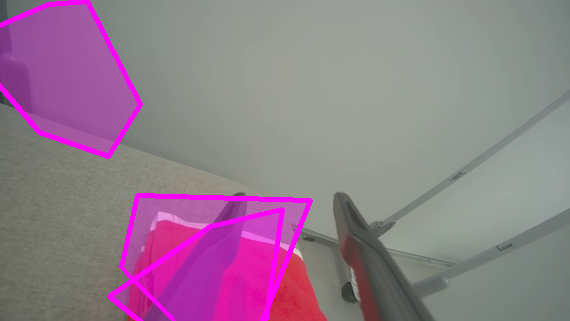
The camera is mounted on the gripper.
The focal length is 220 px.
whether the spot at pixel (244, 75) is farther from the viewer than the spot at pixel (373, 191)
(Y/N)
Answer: N
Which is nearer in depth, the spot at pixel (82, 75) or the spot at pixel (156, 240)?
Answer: the spot at pixel (156, 240)
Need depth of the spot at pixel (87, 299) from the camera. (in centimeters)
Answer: approx. 13.1 cm
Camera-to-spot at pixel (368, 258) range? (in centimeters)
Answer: approx. 6.9 cm
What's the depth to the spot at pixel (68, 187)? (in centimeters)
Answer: approx. 16.8 cm
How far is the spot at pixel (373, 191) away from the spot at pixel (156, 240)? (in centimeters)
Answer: approx. 57.7 cm
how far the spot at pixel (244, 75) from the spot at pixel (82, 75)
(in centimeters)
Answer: approx. 30.6 cm
